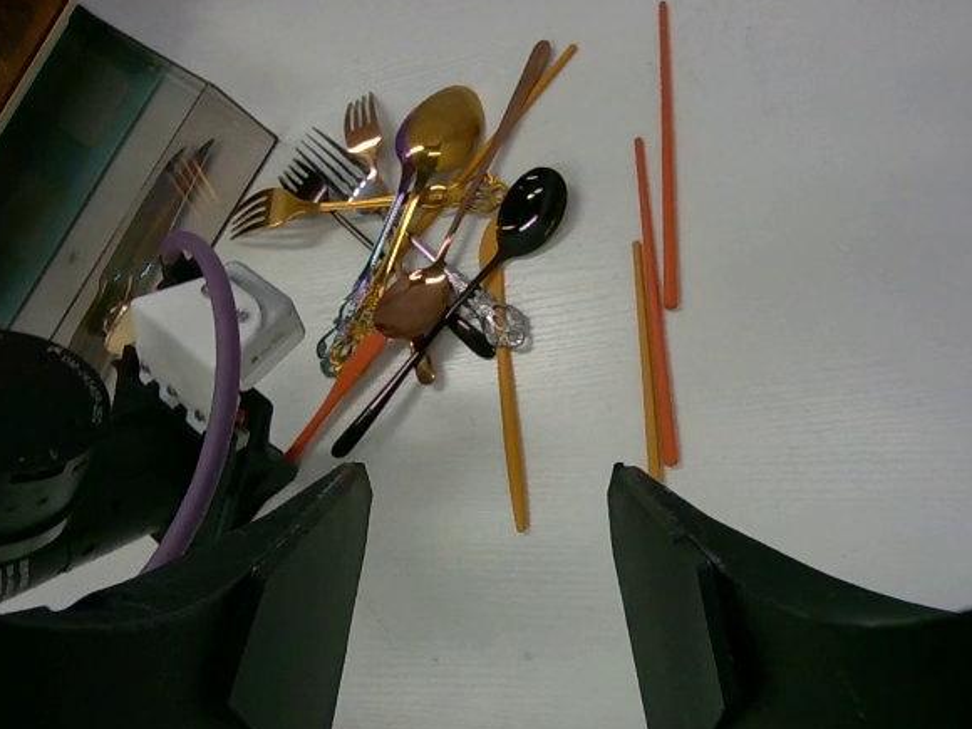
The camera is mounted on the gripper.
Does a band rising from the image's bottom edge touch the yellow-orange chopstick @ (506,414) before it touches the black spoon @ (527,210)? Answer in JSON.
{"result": "yes"}
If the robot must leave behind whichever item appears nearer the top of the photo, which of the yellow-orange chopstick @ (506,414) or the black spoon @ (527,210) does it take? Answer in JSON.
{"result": "the yellow-orange chopstick"}
